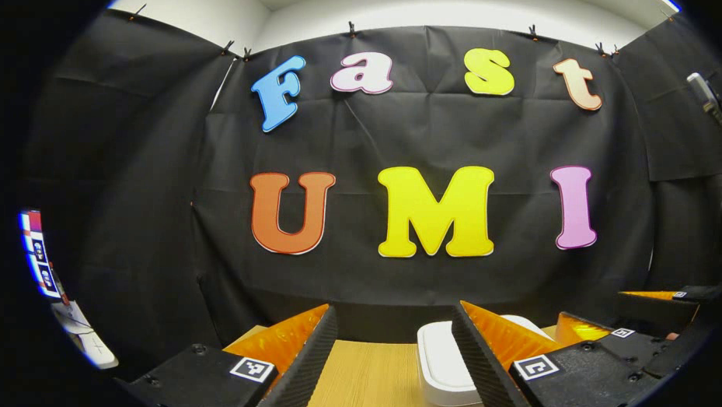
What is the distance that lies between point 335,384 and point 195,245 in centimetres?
68.3

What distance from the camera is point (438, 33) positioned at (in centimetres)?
70.1

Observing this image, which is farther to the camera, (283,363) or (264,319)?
(264,319)

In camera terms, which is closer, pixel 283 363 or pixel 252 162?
pixel 283 363

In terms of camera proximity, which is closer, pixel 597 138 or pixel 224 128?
pixel 597 138

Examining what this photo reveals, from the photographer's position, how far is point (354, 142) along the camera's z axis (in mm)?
760

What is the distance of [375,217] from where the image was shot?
28.81 inches

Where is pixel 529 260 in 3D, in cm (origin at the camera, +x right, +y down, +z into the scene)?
(51.6, 20.4, 62.3)

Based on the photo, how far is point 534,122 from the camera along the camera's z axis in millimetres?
641

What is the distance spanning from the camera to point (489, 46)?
659 millimetres

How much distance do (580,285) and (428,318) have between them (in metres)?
0.513

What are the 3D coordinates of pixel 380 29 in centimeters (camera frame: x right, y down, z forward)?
(4.1, -78.1, 75.6)

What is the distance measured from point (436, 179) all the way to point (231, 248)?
2.362ft

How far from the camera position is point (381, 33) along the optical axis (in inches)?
29.75

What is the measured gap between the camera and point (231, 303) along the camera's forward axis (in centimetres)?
77.0

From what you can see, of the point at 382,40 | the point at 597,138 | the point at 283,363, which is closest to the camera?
the point at 283,363

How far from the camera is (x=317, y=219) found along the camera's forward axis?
2.487ft

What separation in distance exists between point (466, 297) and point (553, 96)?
0.852m

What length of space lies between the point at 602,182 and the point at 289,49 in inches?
51.44

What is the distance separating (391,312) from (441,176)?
489 mm

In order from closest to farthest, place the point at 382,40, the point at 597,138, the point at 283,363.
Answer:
1. the point at 283,363
2. the point at 597,138
3. the point at 382,40

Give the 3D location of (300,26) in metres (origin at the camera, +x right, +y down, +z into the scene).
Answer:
(-0.315, -0.888, 0.820)

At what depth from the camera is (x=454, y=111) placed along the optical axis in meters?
0.708
